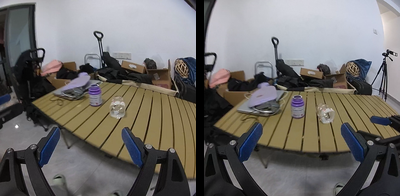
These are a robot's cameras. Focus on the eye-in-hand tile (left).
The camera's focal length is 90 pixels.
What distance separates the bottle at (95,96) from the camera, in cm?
I'd estimate 43 centimetres.

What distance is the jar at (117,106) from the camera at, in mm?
It's roughly 346 millimetres from the lens.

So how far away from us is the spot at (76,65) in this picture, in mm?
1568 millimetres from the camera.

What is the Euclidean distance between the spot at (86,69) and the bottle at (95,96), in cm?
Straight line: 70 centimetres.

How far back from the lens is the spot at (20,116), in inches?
Roughly 46 inches.

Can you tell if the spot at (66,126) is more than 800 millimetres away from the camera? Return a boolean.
false

